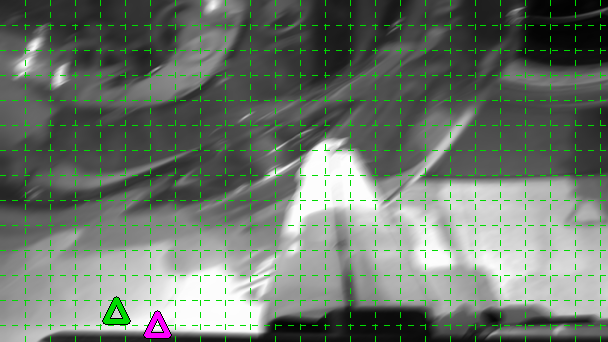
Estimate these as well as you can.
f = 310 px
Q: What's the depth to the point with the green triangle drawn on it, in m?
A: 0.646m
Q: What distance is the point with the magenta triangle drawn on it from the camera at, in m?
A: 0.631m
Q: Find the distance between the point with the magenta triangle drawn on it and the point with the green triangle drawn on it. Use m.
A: 0.100m
